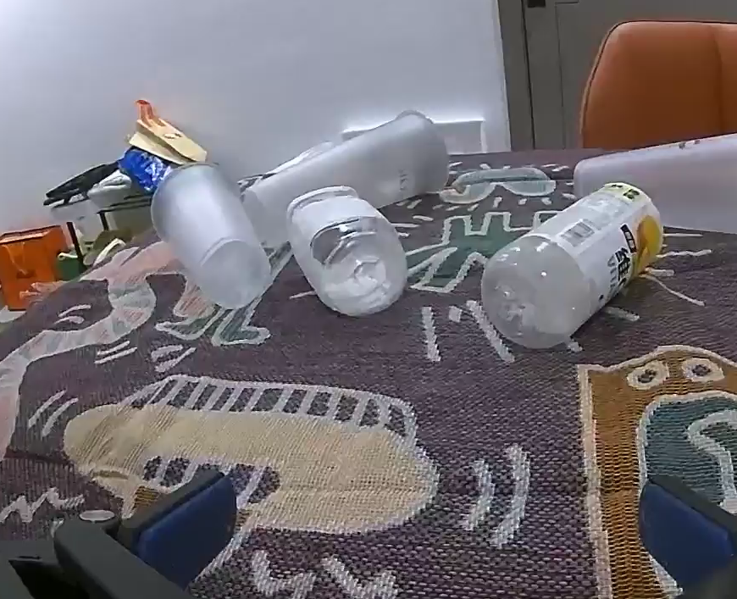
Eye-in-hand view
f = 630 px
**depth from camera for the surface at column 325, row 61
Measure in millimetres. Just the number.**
1912

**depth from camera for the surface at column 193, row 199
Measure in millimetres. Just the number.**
499

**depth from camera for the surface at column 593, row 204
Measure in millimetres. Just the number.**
364

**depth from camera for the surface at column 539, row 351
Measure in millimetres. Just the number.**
344

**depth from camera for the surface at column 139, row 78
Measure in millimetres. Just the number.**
2082

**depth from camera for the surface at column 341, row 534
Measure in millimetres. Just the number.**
249

